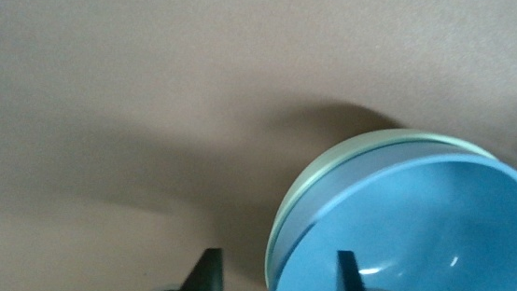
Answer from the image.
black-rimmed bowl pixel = Not in the image
